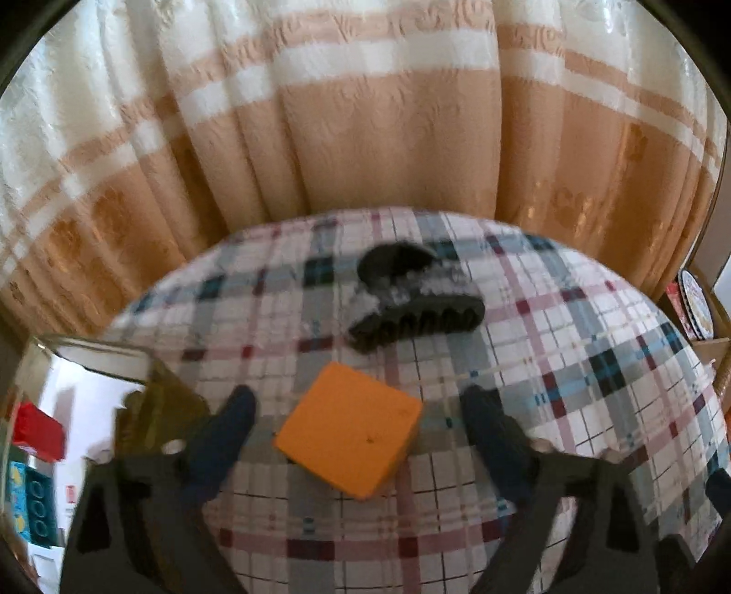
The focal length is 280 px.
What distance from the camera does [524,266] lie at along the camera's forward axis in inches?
6.20

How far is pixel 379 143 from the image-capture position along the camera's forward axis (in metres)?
0.210

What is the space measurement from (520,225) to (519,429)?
0.290 metres

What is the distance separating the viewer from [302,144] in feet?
0.677

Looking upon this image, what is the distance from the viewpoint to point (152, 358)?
9.6cm

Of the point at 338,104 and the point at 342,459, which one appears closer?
the point at 342,459

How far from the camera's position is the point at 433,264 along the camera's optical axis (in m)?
0.136

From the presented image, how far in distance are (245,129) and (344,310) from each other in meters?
0.193

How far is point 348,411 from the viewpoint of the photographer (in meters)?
0.087

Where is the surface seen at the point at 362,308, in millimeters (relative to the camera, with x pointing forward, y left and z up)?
(131, -3, 2)

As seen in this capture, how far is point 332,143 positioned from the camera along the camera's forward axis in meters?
0.205

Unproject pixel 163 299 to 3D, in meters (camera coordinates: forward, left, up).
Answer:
(0.189, 0.159, 0.011)

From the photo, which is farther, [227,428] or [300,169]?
[300,169]

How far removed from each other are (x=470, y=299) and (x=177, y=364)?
7.03 inches

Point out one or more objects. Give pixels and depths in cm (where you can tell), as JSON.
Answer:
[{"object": "red block", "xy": [37, 432]}, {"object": "blue block", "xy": [32, 507]}, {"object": "gold-rimmed tray", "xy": [156, 393], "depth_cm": 9.2}, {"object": "plaid tablecloth", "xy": [571, 366], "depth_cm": 11.5}, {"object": "orange cube", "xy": [350, 441], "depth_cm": 8.0}, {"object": "curtain", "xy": [366, 114], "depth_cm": 19.1}]

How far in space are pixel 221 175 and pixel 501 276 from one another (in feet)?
0.878

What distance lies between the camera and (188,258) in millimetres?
295

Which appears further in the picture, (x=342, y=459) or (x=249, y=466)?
(x=249, y=466)
